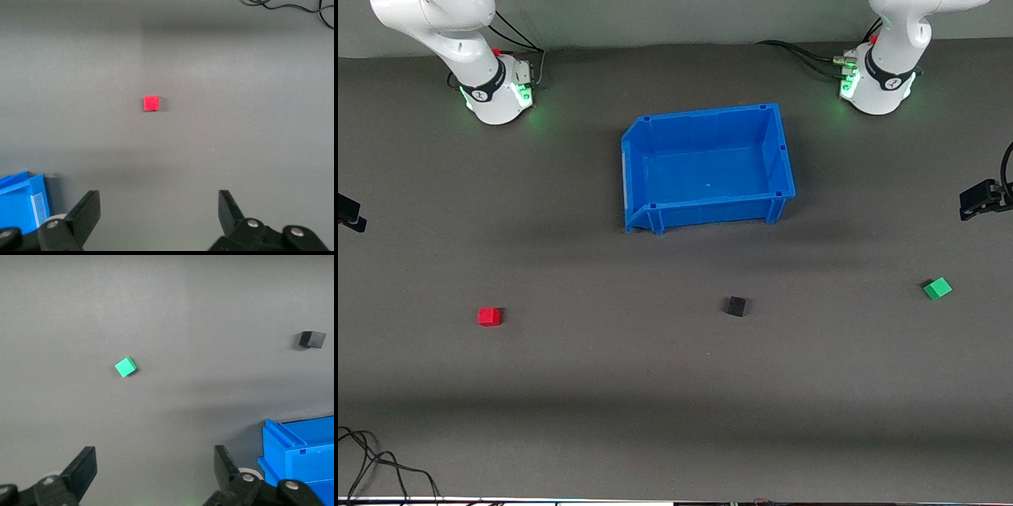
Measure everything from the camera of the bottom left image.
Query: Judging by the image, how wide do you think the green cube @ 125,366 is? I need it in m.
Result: 0.042
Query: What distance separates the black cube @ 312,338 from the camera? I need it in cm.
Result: 47.2
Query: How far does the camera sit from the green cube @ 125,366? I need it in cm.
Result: 49.0
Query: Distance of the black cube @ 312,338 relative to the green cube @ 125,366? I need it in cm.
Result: 44.8
